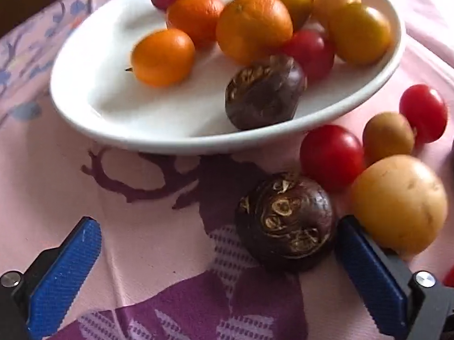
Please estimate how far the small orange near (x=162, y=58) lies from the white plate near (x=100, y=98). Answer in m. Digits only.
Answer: 0.054
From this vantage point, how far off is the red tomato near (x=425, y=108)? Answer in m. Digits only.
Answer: 0.116
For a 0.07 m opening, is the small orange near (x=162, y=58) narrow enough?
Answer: Yep
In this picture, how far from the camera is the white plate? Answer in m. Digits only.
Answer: 0.183
